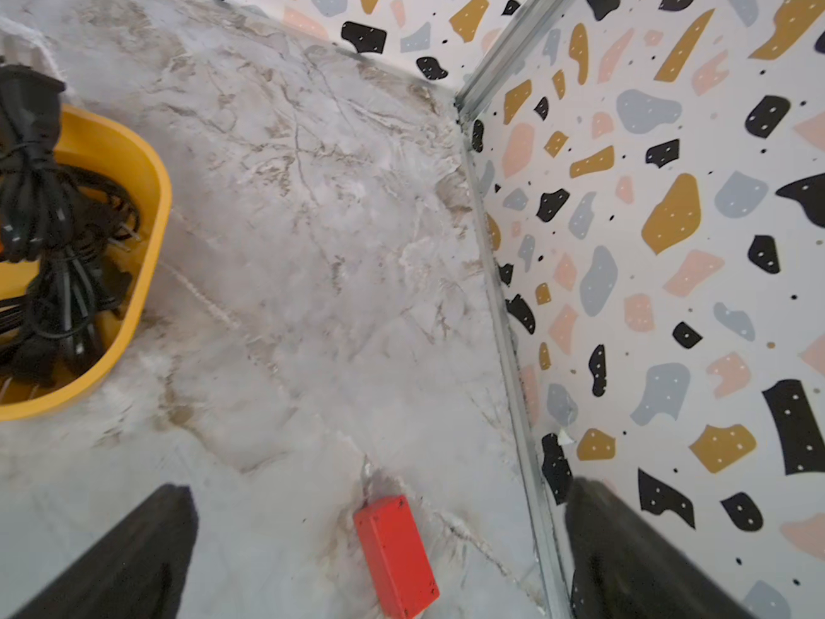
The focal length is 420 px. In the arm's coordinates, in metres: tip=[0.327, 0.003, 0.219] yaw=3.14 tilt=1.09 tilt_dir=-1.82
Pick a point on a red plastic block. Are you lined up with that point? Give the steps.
Red plastic block: pixel (402, 575)
Where the gripper would land if lowered straight down: (236, 533)
Error right in the picture ≈ 0.098 m
Error up in the picture ≈ -0.019 m
Picture right, in the arm's axes = (cos(yaw), sin(yaw)) = (cos(3.14), sin(3.14)) = (-1.000, 0.002)
Picture up, in the arm's axes = (-sin(yaw), cos(yaw)) = (-0.002, -1.000)
Move = error right × picture right + error up × picture up = 0.098 × (-1.000, 0.002) + (-0.019) × (-0.002, -1.000) = (-0.098, 0.019) m
Goal = tip + move = (0.327, 0.003) + (-0.098, 0.019) = (0.229, 0.022) m
Length of the move = √((-0.098)² + 0.019²) = 0.100 m
Lined up (within 0.02 m)? 0.100 ≥ 0.02, so no
